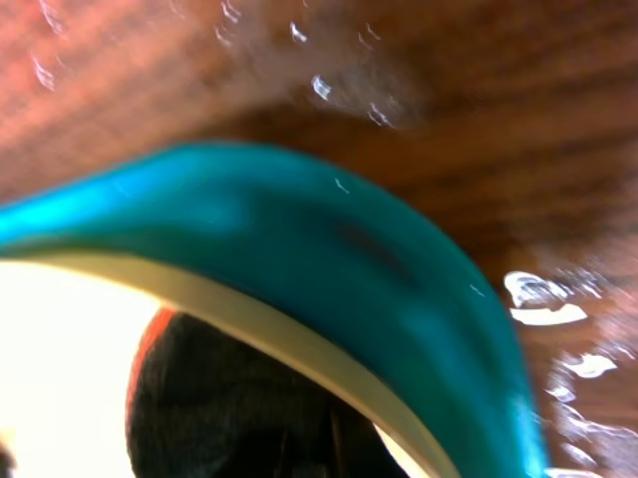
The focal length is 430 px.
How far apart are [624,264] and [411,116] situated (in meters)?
0.045

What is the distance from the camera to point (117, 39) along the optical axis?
7.9 centimetres

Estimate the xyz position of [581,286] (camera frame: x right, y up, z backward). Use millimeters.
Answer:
(47, -9, -78)

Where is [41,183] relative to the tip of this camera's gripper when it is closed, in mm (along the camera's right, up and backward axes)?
(-64, 47, -5)

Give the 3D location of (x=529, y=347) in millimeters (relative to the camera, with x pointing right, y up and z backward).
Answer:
(42, -22, -87)

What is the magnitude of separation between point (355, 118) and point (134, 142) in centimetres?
4.6

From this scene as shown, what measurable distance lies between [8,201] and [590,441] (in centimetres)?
14.6

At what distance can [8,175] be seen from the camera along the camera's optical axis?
4.01 inches

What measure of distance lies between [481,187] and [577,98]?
0.019 metres

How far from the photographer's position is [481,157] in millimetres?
73

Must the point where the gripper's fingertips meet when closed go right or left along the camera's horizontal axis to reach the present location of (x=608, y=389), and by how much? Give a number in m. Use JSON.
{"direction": "right", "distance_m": 0.060}

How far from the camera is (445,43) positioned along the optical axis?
0.066 m

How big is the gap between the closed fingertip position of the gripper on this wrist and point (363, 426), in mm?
28

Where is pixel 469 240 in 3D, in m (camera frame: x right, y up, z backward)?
(0.027, 0.000, -0.079)

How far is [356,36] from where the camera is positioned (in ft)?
0.226

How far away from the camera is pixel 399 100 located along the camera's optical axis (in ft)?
0.235

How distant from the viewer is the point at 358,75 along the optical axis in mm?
72

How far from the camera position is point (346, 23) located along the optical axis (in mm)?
69

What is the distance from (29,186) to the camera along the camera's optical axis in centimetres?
10.1
